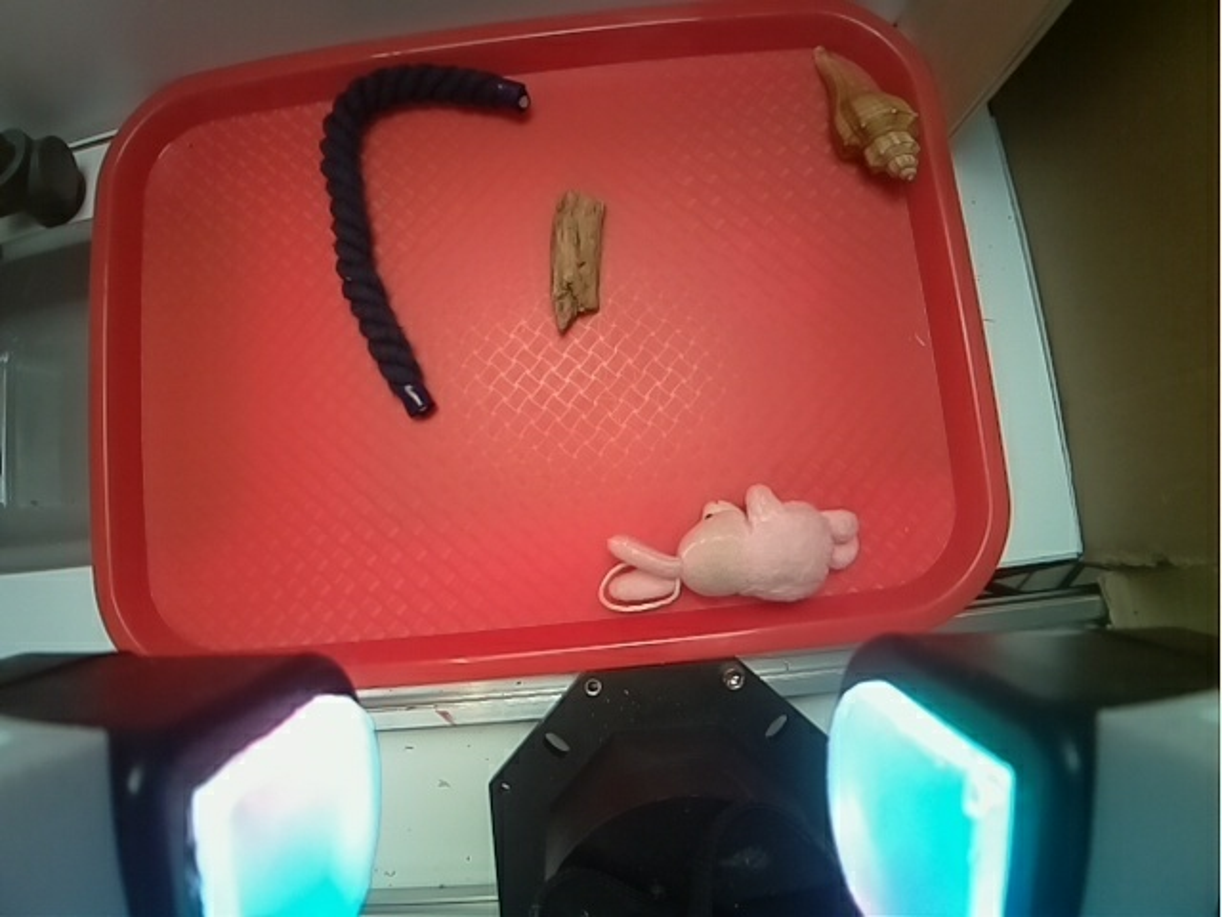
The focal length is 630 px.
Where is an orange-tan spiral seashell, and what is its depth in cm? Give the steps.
Pixel: (869, 115)
Edge pixels: (838, 150), (882, 89)
Size in the image = √((882 - 838)² + (150 - 89)²) = 75 px
Real size ≈ 3.1 cm
Distance = focal length · real size / size in the image = 630 · 3.1 / 75 = 26.0 cm
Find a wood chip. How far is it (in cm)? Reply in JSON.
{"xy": [575, 255], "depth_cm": 28.7}
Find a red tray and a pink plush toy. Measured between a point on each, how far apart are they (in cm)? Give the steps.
Red tray: at (193, 556), depth ≈ 28.7 cm
Pink plush toy: at (755, 547), depth ≈ 25.2 cm
Offset in the image plane ≈ 25.1 cm
Depth offset = 28.7 - 25.2 = 3.5 cm
Straight-line distance = √(offset in the image plane² + depth offset²) = √(25.1² + 3.5²) = 25.3 cm
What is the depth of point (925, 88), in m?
0.28
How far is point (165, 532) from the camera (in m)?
0.29
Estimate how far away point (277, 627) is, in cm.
28.3
